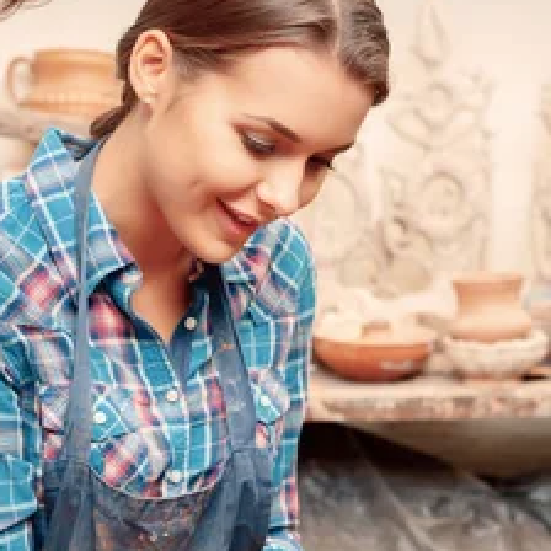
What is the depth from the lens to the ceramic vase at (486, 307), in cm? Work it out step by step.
Edges: (451, 323), (533, 323)
True size across the line of sight ≈ 22.7 cm
Size in pixels = 533 - 451 = 82 px
Focal length ≈ 1950 px
Depth = focal length * true size / size in pixels = 1950 * 22.7 / 82 = 539.8 cm
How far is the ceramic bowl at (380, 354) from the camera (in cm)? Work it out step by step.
Edges: (313, 354), (431, 354)
True size across the line of sight ≈ 32.8 cm
Size in pixels = 431 - 313 = 118 px
Depth = focal length * true size / size in pixels = 1950 * 32.8 / 118 = 542.0 cm
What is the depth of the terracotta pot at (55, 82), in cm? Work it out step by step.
Edges: (5, 81), (120, 89)
True size across the line of sight ≈ 35.8 cm
Size in pixels = sqrt((120 - 5)^2 + (89 - 81)^2) = 115 px
Depth = focal length * true size / size in pixels = 1950 * 35.8 / 115 = 607.0 cm
